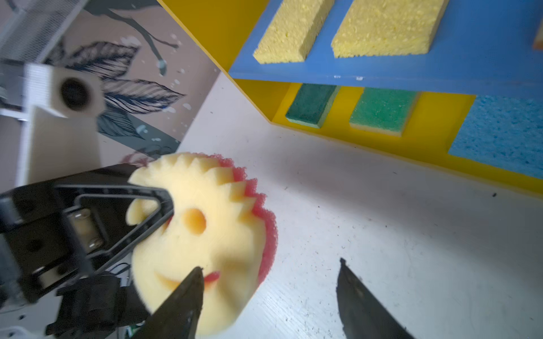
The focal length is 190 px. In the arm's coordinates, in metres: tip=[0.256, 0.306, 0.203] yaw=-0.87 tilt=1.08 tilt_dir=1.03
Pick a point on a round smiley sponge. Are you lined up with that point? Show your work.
Round smiley sponge: at (219, 232)
Where the gripper would land, going straight down: (350, 282)
Error right in the picture ≈ -0.021 m
Error up in the picture ≈ 0.019 m
Picture right, in the arm's axes = (cos(yaw), sin(yaw)) = (cos(-0.87), sin(-0.87)) = (0.645, -0.764)
Picture up, in the arm's axes = (-sin(yaw), cos(yaw)) = (0.764, 0.645)
Move = error right × picture right + error up × picture up = -0.021 × (0.645, -0.764) + 0.019 × (0.764, 0.645) = (0.001, 0.028) m
New position = tip + move = (0.256, 0.306) + (0.001, 0.028) = (0.257, 0.334) m
Distance to move = √(0.001² + 0.028²) = 0.028 m
Lined up (within 0.02 m)? 0.028 ≥ 0.02, so no
